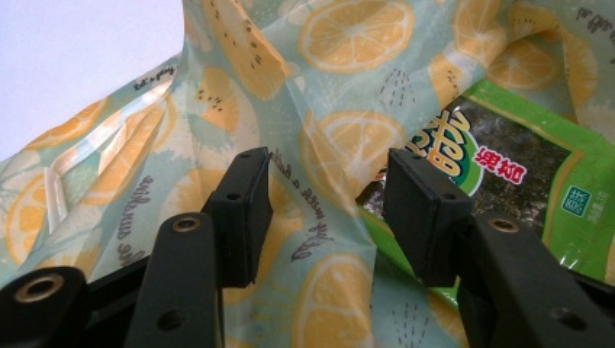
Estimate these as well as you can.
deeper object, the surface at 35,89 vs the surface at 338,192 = the surface at 35,89
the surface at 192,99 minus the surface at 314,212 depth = 34 mm
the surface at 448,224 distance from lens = 75 mm
